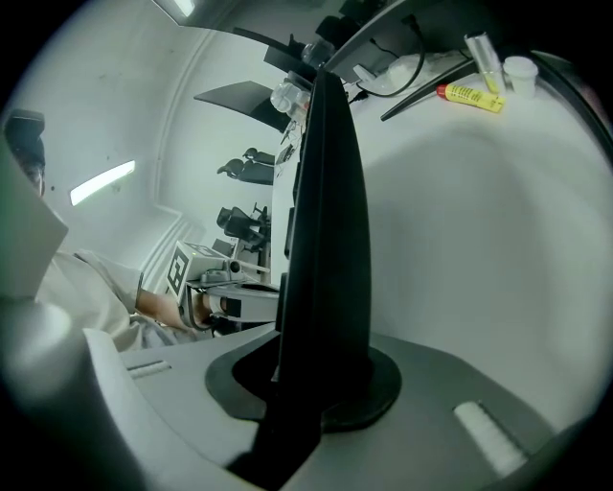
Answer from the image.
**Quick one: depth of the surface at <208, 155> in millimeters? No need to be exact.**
2264

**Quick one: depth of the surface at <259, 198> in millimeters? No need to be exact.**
2973

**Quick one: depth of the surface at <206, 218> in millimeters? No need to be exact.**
3053

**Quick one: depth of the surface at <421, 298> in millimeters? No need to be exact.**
90

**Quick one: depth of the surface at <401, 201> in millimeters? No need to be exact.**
127

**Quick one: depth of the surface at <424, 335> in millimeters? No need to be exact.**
79

